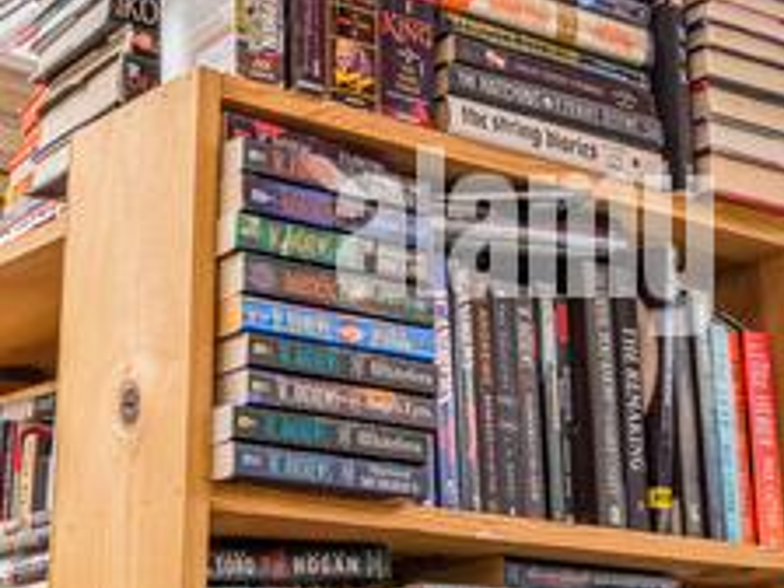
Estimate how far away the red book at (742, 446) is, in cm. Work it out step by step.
Edge pixels: (733, 328), (750, 542)
Real size ≈ 22.2 cm
Size in the image = √((750 − 733)² + (542 − 328)²) = 215 px
Focal length ≈ 1890 px
Distance = focal length × real size / size in the image = 1890 × 22.2 / 215 = 195.2 cm
